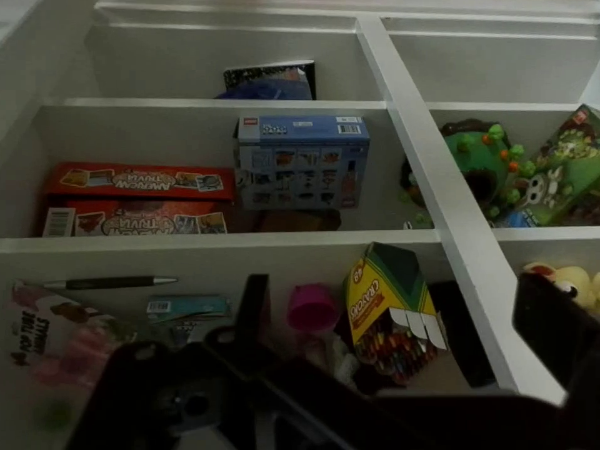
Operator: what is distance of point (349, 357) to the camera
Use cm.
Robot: 54.6 cm.
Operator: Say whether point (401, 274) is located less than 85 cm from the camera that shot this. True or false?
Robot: True.
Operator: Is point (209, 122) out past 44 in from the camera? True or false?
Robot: False.
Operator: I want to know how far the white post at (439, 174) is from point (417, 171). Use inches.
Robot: 1.3 in.
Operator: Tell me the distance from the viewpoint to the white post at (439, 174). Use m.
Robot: 0.530 m.
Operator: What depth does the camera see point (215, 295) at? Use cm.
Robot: 51.7 cm.
